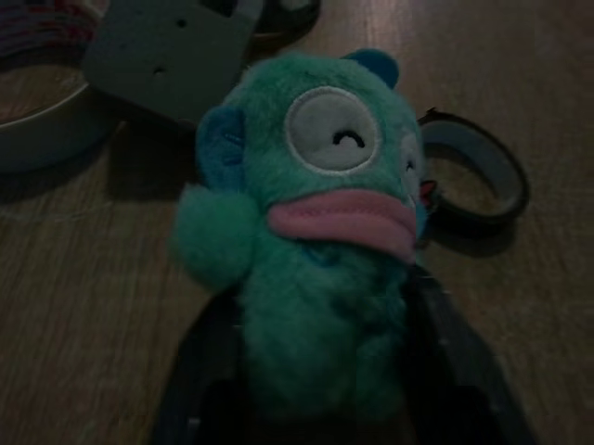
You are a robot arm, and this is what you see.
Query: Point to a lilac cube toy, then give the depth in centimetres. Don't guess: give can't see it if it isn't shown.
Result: can't see it
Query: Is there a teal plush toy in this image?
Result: Yep.
